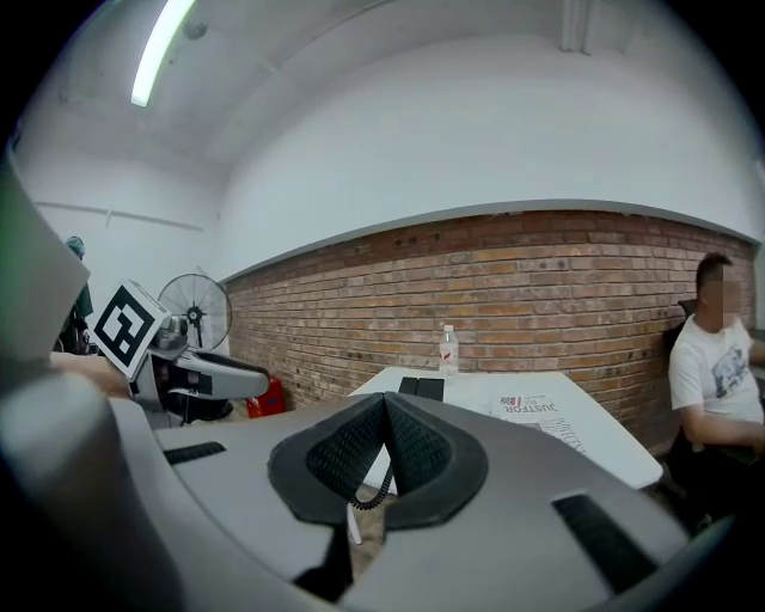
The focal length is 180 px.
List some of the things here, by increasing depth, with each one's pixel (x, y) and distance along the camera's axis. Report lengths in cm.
1. black rectangular object: [427, 387]; 44.9 cm
2. black rectangular object: [408, 385]; 47.2 cm
3. clear plastic bottle: [448, 346]; 62.2 cm
4. red plastic container: [270, 403]; 112.5 cm

